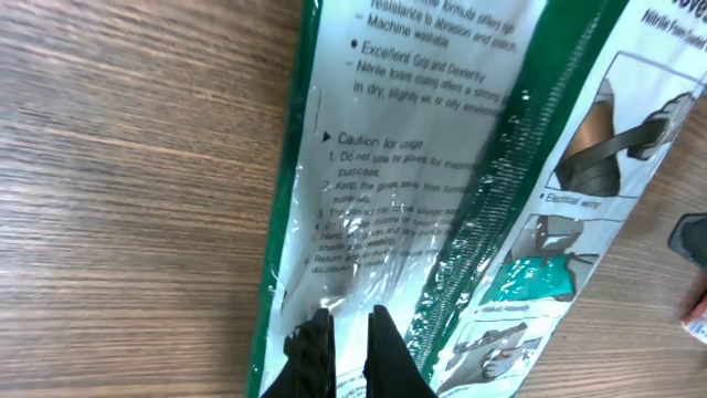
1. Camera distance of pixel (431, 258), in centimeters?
10.6 cm
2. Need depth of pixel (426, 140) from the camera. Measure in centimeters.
8.6 cm
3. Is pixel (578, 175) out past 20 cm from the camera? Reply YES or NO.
NO
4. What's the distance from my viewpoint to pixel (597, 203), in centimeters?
11.5 cm
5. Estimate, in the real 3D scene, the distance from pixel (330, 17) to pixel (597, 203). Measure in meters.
0.102 m
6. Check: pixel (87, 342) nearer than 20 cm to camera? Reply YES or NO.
YES
